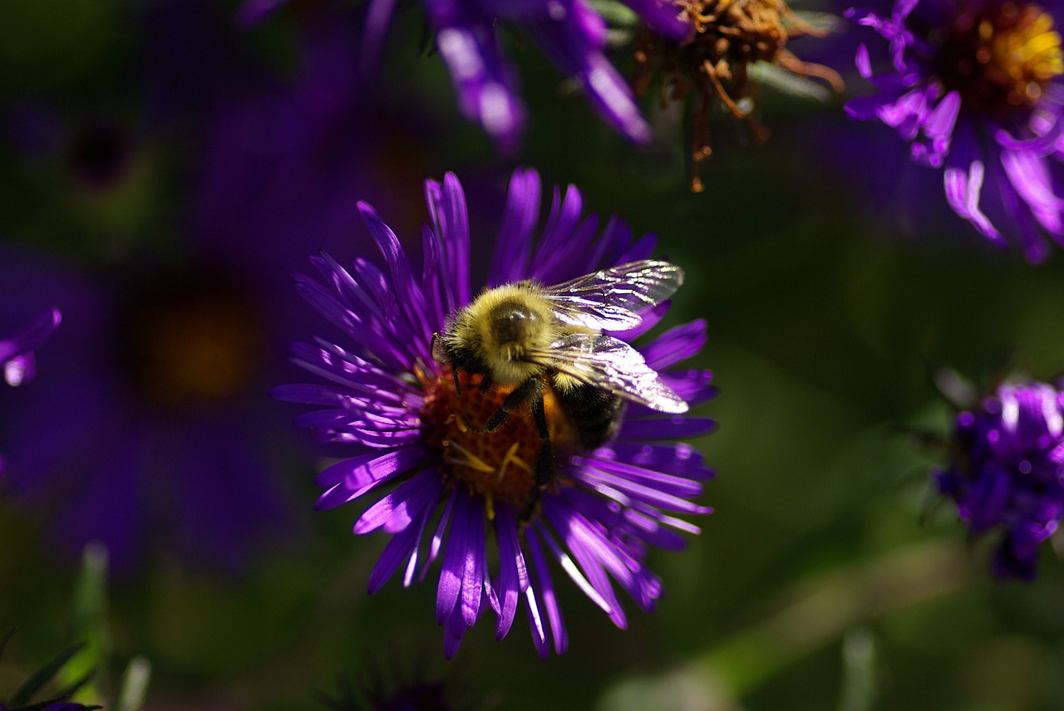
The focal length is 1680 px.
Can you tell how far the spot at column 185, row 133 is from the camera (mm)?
160 millimeters.
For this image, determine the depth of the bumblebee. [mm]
121 millimeters.
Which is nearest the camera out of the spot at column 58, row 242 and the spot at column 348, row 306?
The spot at column 348, row 306.
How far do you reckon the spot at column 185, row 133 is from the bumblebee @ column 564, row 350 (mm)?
56 millimeters.
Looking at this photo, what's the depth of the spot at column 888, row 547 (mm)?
167 millimeters.
